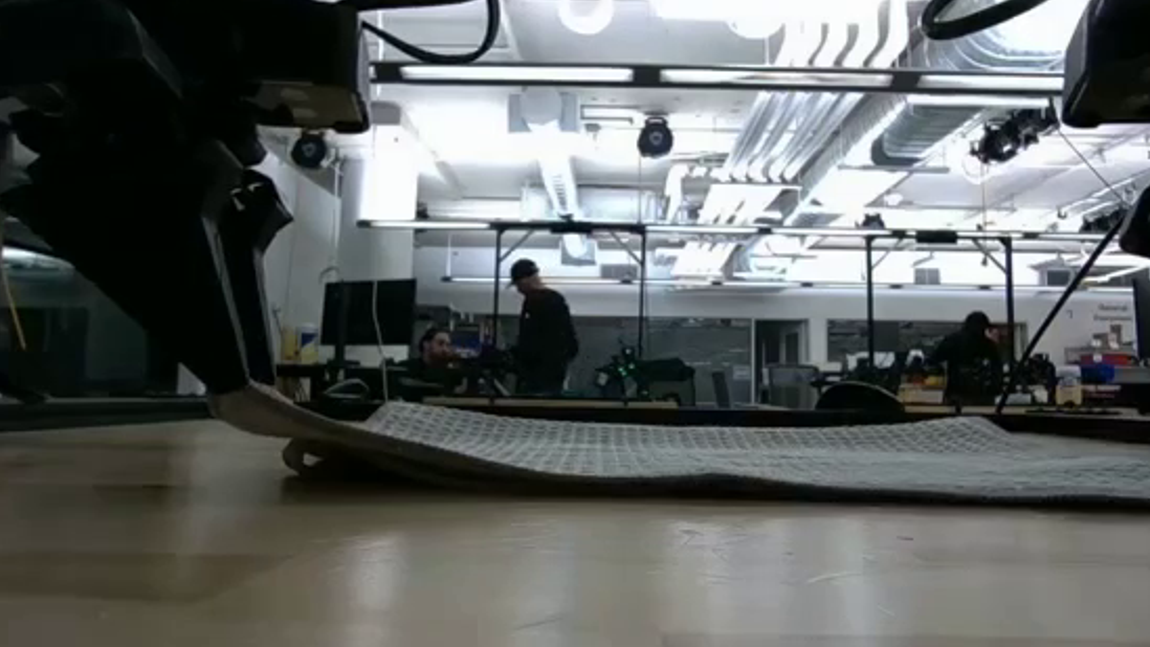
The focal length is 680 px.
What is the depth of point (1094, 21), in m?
0.246
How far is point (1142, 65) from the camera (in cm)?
24.0
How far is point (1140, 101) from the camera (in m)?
0.259
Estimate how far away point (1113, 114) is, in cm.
27.0
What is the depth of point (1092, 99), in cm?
26.3
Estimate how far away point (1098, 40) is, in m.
0.243
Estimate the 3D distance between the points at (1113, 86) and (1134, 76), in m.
0.008
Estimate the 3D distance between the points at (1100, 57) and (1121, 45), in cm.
0.7
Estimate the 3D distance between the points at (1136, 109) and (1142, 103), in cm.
0.5
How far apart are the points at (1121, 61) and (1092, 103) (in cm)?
3.1
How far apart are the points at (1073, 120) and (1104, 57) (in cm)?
4.1
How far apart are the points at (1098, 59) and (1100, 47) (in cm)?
0.5
